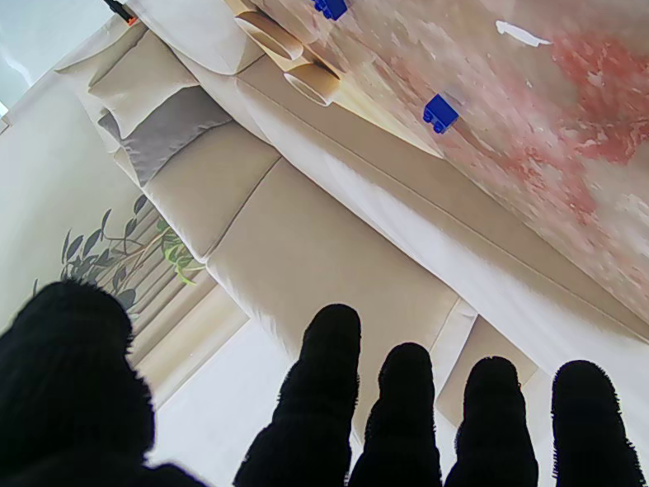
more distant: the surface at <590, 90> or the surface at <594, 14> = the surface at <590, 90>
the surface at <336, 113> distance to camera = 73.2 cm
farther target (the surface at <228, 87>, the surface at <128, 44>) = the surface at <128, 44>
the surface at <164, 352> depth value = 69.6 cm
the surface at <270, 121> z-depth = 73.7 cm
